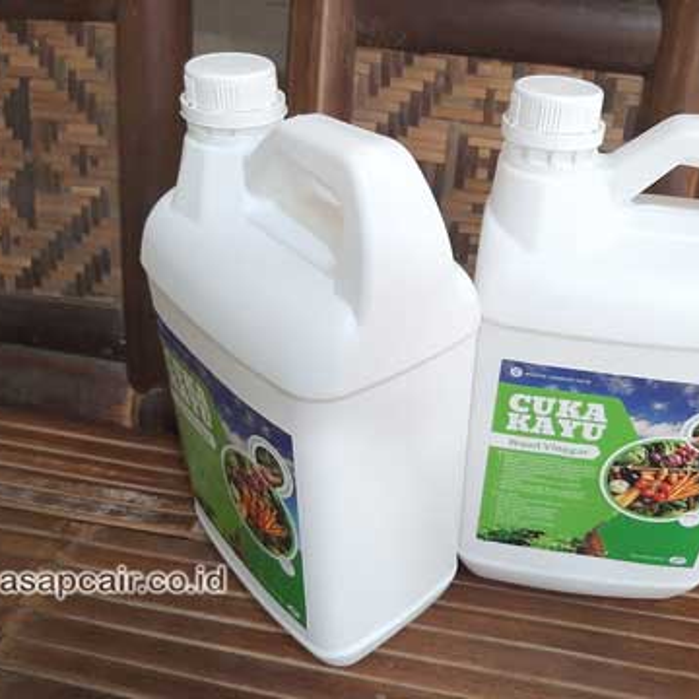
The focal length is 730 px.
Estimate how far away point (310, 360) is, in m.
0.36
